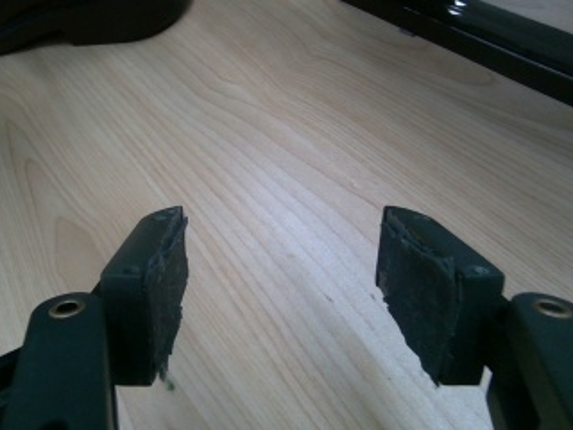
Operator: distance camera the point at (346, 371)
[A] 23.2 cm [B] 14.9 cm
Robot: B
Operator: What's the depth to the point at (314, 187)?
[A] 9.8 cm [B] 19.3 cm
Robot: B
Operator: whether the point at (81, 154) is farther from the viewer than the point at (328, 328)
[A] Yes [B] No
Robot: A
